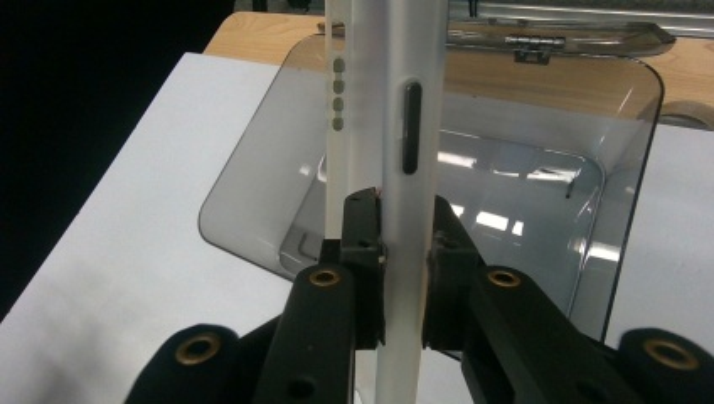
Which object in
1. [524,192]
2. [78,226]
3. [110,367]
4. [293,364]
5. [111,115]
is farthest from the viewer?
[111,115]

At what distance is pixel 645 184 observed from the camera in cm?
24.8

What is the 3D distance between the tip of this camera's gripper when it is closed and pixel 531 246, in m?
0.186

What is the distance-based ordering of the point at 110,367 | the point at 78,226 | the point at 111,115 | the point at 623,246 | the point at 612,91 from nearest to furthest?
the point at 623,246, the point at 612,91, the point at 110,367, the point at 78,226, the point at 111,115

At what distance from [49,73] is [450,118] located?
548 mm

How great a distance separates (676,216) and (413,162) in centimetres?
25.5

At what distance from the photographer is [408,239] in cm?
7.8

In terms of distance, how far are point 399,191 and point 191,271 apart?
1.086 ft

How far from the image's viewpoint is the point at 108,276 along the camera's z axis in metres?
0.386

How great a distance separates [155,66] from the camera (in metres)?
0.635

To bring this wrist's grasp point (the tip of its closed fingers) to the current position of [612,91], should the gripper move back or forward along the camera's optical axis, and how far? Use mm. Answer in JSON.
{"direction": "forward", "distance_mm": 89}

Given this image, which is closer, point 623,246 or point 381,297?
point 381,297

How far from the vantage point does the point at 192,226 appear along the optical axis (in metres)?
0.373

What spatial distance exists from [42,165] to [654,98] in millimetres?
655

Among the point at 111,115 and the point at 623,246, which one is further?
the point at 111,115

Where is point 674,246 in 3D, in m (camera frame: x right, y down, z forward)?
(0.200, 0.029, 0.229)

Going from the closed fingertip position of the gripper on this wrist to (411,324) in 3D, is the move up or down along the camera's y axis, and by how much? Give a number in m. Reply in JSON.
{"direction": "down", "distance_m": 0.021}

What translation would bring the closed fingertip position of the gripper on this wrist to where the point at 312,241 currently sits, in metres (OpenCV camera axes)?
(-0.047, 0.028, 0.205)

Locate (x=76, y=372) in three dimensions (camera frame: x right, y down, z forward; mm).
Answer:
(-269, 165, 349)

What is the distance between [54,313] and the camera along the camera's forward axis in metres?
0.391

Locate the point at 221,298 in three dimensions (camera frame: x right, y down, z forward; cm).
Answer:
(-12.1, 8.7, 32.7)

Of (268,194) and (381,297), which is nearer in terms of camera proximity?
(381,297)

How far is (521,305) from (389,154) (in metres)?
0.036

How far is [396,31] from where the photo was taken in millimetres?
64

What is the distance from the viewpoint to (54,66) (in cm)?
50.6

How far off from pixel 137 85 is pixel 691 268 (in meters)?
0.724

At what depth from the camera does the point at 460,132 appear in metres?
0.310
